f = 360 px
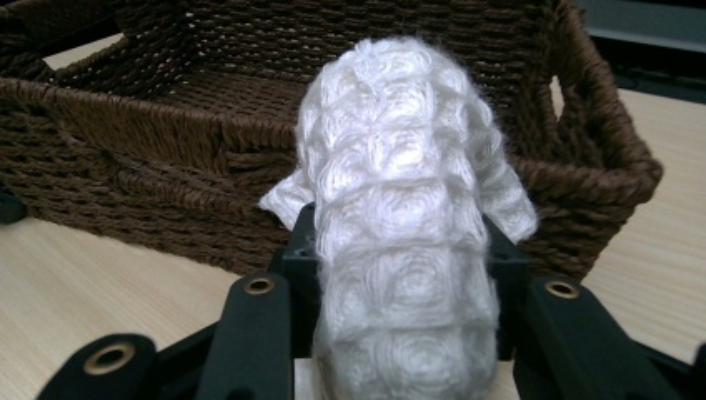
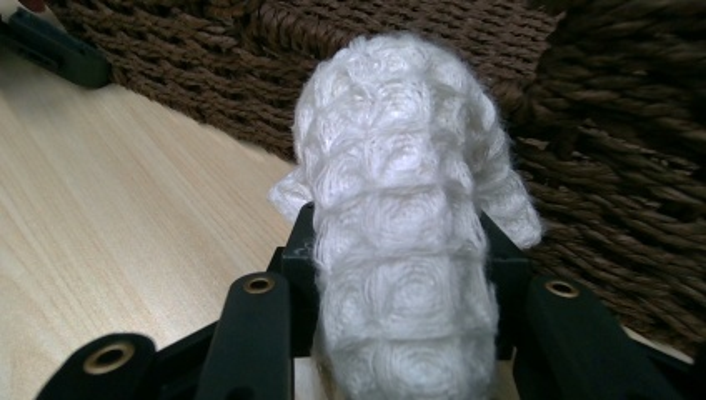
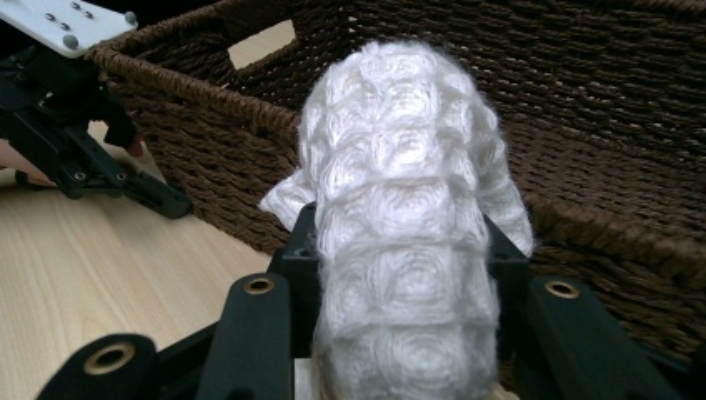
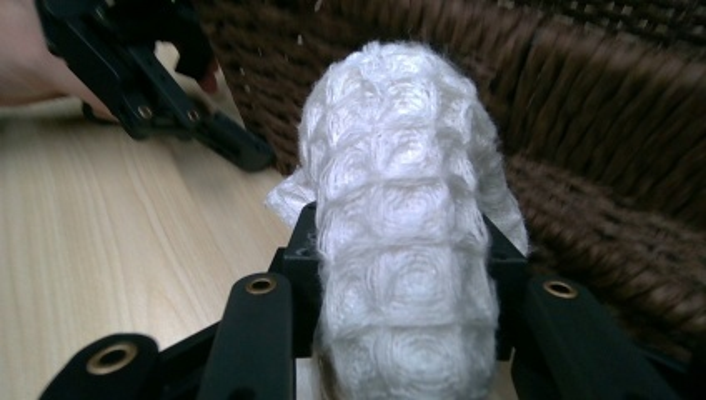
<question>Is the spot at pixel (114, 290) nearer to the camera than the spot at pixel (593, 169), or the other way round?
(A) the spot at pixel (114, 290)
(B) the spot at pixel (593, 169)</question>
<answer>(B) the spot at pixel (593, 169)</answer>
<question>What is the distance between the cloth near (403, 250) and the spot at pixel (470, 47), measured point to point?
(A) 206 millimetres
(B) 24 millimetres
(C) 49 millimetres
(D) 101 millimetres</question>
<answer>(C) 49 millimetres</answer>
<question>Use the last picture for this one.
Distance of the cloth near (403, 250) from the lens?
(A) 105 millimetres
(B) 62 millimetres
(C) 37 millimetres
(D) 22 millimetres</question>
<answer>(B) 62 millimetres</answer>
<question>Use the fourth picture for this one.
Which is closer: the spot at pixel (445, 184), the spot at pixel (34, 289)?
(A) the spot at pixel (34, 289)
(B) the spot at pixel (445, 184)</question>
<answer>(B) the spot at pixel (445, 184)</answer>
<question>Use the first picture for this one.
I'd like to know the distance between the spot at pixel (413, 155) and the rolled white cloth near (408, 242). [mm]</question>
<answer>16 millimetres</answer>
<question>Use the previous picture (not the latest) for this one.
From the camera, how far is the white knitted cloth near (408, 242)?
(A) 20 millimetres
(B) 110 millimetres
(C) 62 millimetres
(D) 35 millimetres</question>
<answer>(C) 62 millimetres</answer>
